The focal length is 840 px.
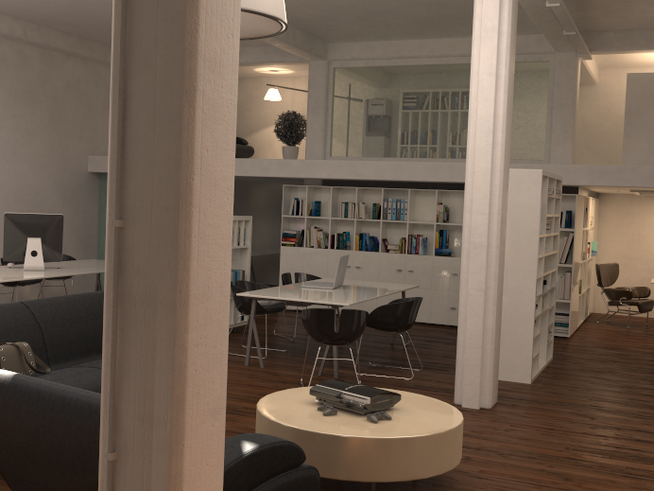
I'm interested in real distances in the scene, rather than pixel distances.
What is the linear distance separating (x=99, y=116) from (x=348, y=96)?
18.3 ft

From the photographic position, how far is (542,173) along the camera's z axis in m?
10.6

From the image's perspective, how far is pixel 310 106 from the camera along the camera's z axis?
16814 millimetres

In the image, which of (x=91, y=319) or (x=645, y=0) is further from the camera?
(x=645, y=0)

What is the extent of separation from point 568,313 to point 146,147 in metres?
12.7

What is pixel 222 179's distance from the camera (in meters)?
3.48

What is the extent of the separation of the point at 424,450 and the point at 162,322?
126 inches

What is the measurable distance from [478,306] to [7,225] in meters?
7.51

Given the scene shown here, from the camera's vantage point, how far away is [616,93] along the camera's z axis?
60.3ft

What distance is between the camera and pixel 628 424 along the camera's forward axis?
8.88 metres

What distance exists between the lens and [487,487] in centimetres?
664

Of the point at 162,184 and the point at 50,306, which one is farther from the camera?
the point at 50,306

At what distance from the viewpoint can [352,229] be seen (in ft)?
53.9

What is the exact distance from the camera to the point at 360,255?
16002 mm

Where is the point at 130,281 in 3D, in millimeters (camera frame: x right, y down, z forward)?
(-791, 145, 3354)

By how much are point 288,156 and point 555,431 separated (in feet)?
34.2

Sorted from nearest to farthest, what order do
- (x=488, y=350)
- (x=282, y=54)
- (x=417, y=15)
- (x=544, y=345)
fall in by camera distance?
(x=488, y=350) < (x=544, y=345) < (x=417, y=15) < (x=282, y=54)

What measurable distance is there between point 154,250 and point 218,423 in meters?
0.82

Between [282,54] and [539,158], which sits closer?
[539,158]

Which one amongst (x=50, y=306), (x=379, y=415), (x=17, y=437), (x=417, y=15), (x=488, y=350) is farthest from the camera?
(x=417, y=15)

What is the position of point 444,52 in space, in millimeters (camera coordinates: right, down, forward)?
(2197, -3608, 15756)

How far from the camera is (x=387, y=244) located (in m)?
16.0

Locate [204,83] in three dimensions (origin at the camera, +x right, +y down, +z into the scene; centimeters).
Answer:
(-49, -64, 331)
